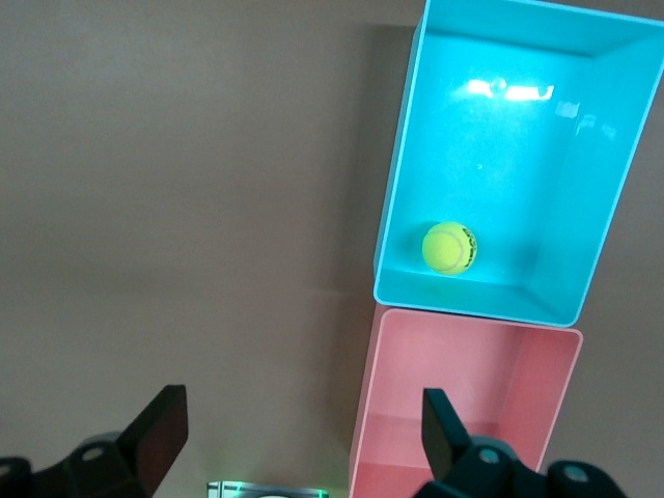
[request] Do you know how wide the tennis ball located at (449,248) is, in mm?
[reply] 63 millimeters.
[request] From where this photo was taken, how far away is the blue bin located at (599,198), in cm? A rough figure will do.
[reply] 45 centimeters.
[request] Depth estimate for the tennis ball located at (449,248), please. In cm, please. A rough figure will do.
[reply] 48 centimeters.
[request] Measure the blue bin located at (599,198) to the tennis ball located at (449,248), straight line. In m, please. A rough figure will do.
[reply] 0.17 meters.
